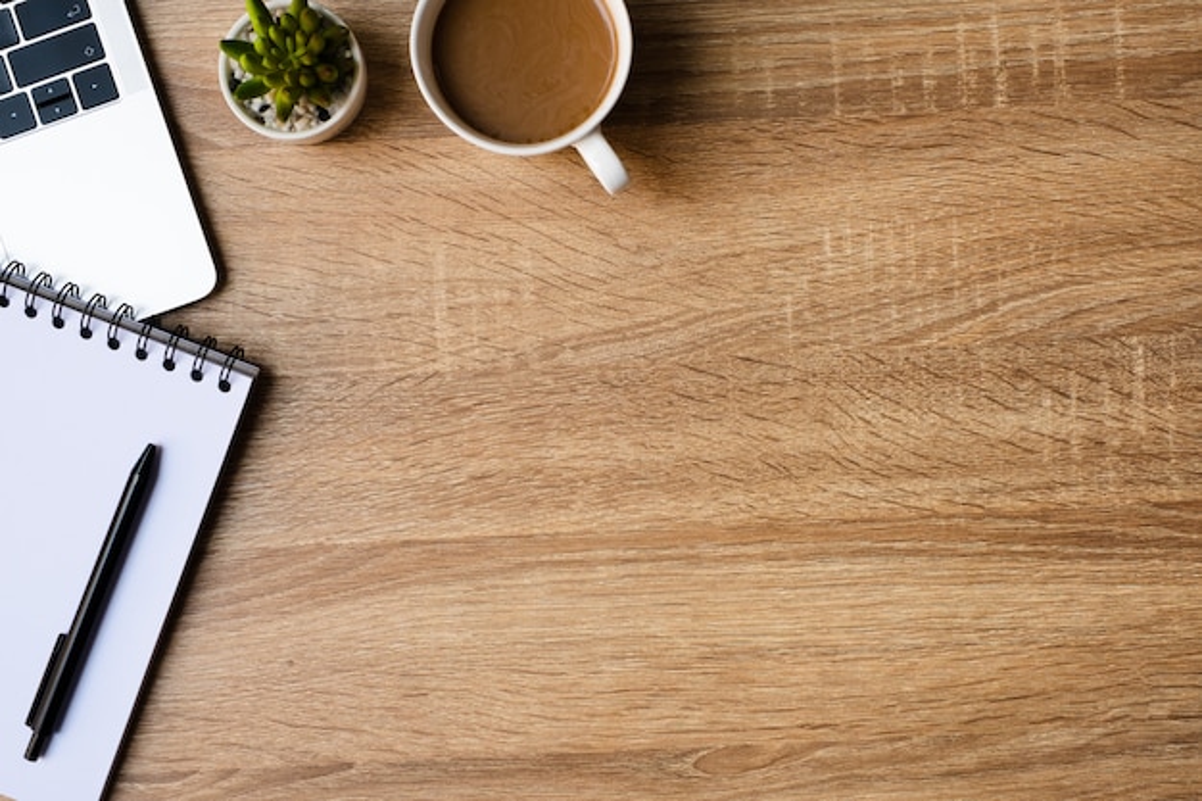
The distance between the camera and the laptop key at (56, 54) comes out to 74 centimeters.
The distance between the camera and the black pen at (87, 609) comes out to 74 centimeters.
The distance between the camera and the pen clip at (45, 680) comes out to 75 centimeters.
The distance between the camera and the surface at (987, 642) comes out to 74 centimeters.
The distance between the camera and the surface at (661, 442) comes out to 74 centimeters.
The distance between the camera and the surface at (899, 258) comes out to 74 centimeters.
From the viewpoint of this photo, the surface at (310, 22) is 71 centimeters away.
